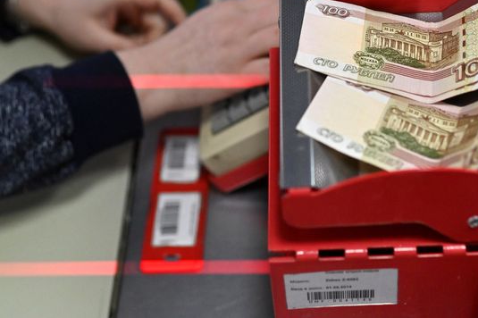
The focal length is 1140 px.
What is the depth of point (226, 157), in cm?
72.6
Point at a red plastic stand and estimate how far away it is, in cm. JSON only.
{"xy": [173, 254], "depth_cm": 71.4}
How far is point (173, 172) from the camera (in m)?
0.764
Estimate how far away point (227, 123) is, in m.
0.735
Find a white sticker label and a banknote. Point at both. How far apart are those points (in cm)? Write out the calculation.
White sticker label: at (340, 288), depth ~ 59.5 cm
Banknote: at (442, 125), depth ~ 59.4 cm
Difference across the image ~ 10.0 cm
Depth difference = 59.5 - 59.4 = 0.1 cm
Straight-line distance = sqrt(difference across the image**2 + depth difference**2) = sqrt(10.0**2 + 0.1**2) = 10.0 cm
